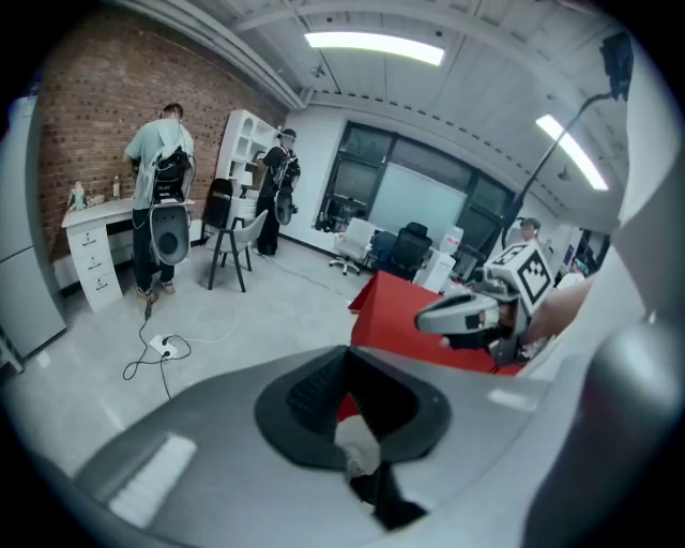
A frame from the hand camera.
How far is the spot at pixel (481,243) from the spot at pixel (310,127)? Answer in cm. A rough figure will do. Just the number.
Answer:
401
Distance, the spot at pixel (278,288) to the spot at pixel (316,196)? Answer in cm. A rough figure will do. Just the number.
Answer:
192
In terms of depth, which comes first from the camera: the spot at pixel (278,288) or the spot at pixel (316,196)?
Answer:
spot at pixel (278,288)
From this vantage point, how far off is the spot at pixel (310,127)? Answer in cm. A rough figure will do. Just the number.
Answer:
239
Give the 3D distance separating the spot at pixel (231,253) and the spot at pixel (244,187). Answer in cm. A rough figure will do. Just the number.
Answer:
121
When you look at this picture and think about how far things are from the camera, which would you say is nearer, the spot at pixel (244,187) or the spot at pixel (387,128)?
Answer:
spot at pixel (244,187)
